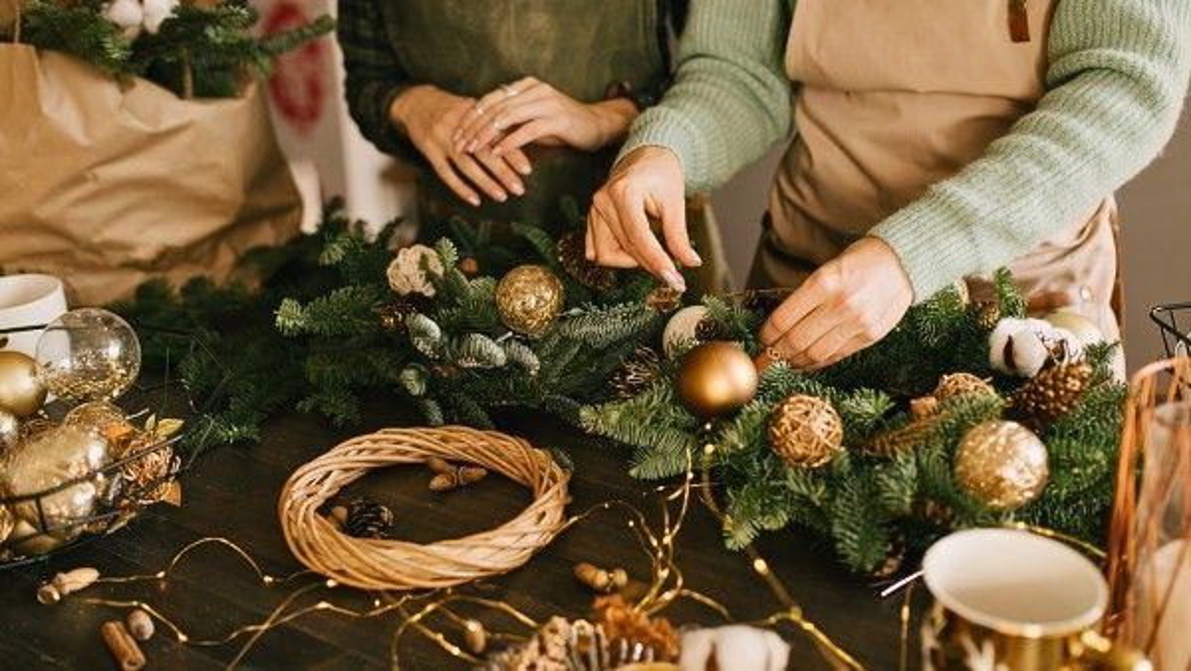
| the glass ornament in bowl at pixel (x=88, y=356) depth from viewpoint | 1.55 m |
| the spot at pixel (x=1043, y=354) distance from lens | 1.47 m |
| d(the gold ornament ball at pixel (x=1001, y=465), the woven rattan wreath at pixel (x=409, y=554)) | 0.42 m |
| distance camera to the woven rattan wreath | 1.37 m |
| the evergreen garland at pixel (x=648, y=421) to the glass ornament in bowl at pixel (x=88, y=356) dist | 0.45 m |
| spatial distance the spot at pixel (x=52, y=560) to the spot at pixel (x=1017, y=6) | 0.91 m |
